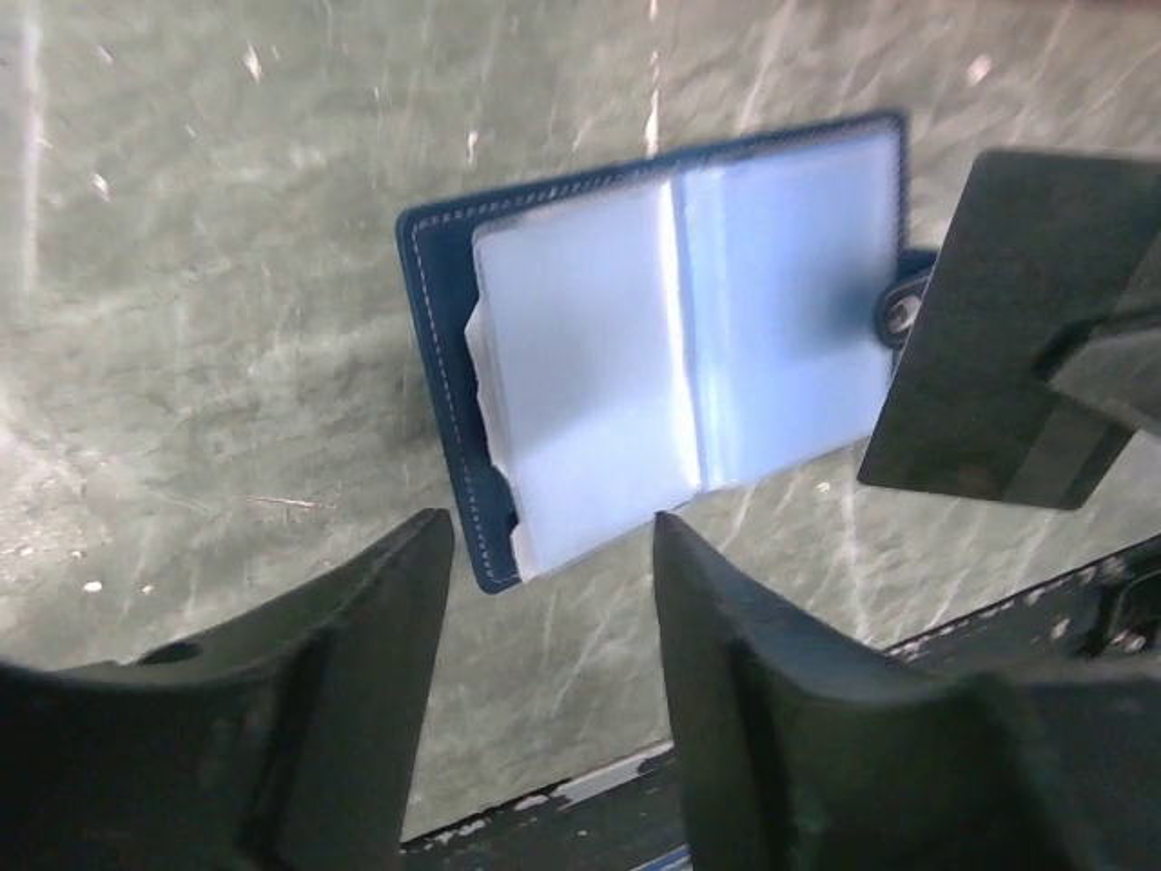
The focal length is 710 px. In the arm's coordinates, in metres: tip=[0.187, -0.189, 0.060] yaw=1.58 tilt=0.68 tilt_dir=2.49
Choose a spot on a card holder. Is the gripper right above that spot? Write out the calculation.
Card holder: pixel (646, 336)
Going straight down, the gripper lands at: (510, 458)
Offset right in the picture ≈ 0.041 m
Offset up in the picture ≈ 0.029 m
Picture right, in the arm's axes = (cos(yaw), sin(yaw)) = (cos(1.58), sin(1.58)) = (-0.009, 1.000)
Picture up, in the arm's axes = (-sin(yaw), cos(yaw)) = (-1.000, -0.009)
Move = offset right × picture right + offset up × picture up = 0.041 × (-0.009, 1.000) + 0.029 × (-1.000, -0.009) = (-0.029, 0.041) m
New position = tip + move = (0.187, -0.189) + (-0.029, 0.041) = (0.158, -0.148) m
Distance to move = √((-0.029)² + 0.041²) = 0.050 m
Lined up (within 0.02 m)? 0.050 ≥ 0.02, so no
